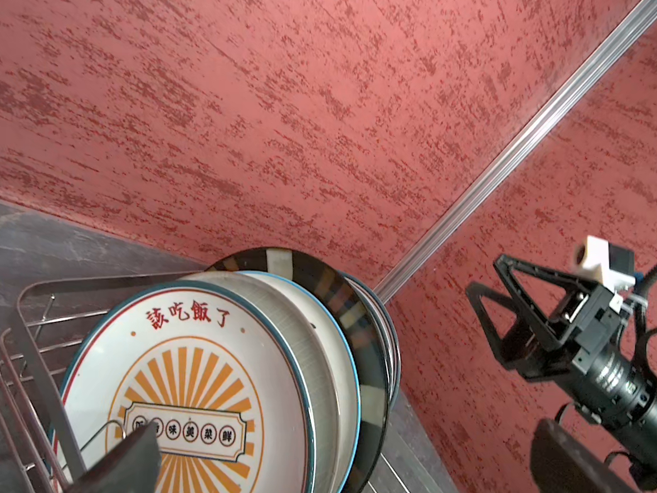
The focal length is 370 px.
Q1. Now determine: the surface at (222,182) or the surface at (393,188), which is farther from the camera? Tell me briefly.
A1. Probably the surface at (393,188).

Q2. Now determine: the surface at (247,91) or the surface at (550,88), which is farther from the camera? Tell me briefly.
A2. Probably the surface at (550,88).

Q3. Now determine: the surface at (68,261) or the surface at (486,432), which is farther from the camera? Tell me briefly.
A3. Probably the surface at (486,432).

Q4. Can you tell how far the surface at (632,114) is from the camera (millimeters)? Tell me briefly.
A4. About 709 mm.

Q5. Not the pixel distance, the real one: how far is the surface at (222,182) from the surface at (68,261) (millimeters)? Tell me briefly.
A5. 216 mm

